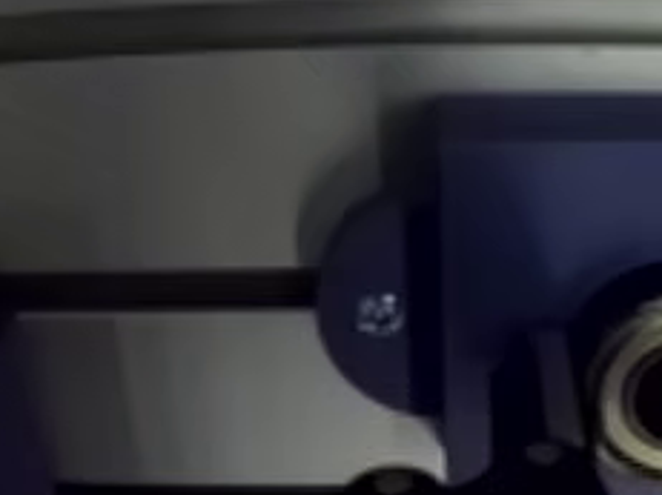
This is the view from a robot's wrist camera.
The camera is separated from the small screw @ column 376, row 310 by 19 centimetres.
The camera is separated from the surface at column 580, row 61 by 18 centimetres.
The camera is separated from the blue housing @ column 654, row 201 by 17 centimetres.
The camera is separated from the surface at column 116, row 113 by 19 centimetres.
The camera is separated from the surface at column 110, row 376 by 22 centimetres.
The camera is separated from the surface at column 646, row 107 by 17 centimetres.
